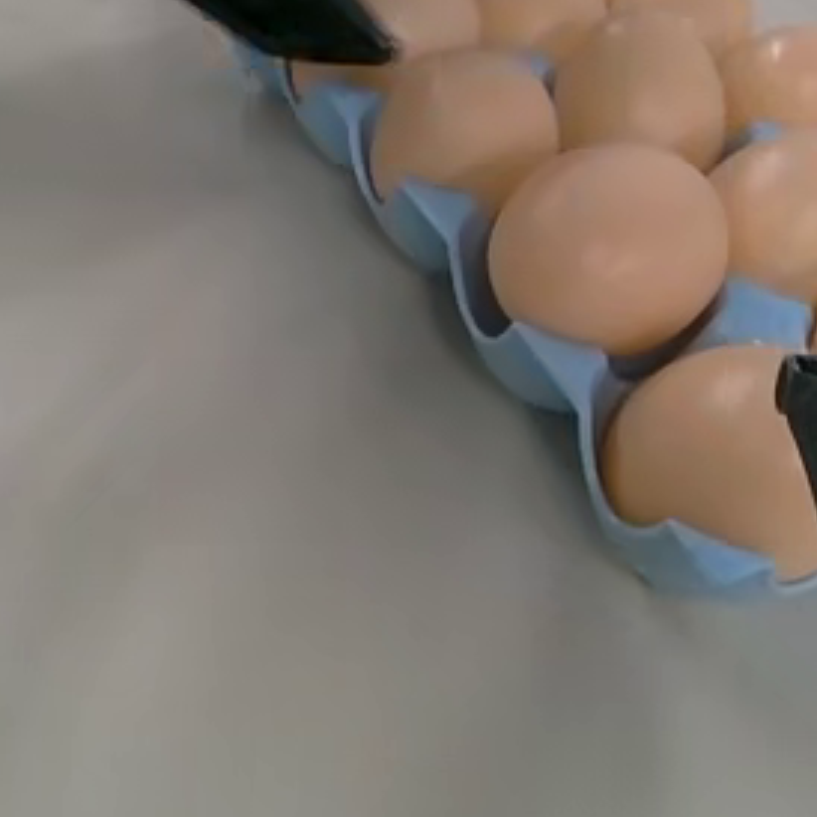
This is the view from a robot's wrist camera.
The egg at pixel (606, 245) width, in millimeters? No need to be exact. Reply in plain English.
About 43 millimeters.
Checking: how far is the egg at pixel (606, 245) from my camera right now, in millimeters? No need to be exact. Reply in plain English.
That's 210 millimeters.
